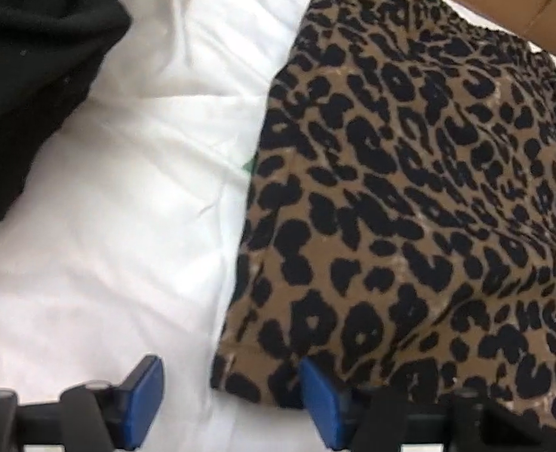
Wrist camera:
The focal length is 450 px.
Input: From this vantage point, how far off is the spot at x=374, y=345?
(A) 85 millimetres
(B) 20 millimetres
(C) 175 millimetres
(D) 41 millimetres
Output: C
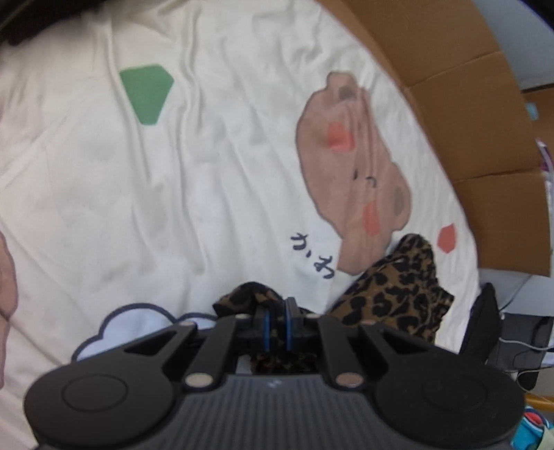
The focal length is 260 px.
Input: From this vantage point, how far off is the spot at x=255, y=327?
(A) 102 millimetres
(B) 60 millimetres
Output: A
